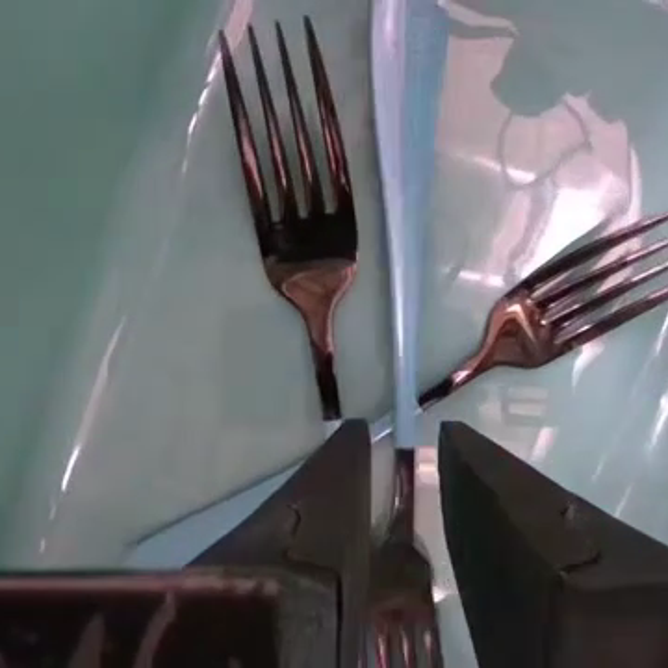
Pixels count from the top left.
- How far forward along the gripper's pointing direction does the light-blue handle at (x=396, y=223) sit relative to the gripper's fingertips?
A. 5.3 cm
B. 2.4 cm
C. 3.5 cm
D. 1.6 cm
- A. 5.3 cm
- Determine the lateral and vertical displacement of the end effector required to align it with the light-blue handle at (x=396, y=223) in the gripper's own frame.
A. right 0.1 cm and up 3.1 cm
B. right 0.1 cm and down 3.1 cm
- A. right 0.1 cm and up 3.1 cm
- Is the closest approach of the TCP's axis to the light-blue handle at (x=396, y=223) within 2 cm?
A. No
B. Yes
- A. No
